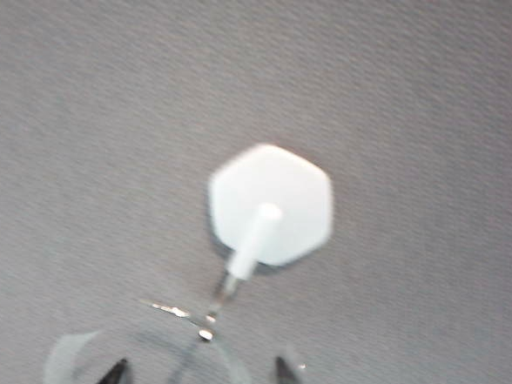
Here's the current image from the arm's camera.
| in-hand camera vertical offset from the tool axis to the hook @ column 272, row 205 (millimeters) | up: 28 |
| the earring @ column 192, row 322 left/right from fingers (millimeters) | left: 7 |
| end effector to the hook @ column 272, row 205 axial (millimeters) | 27 |
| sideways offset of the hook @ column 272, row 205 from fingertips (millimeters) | right: 16 |
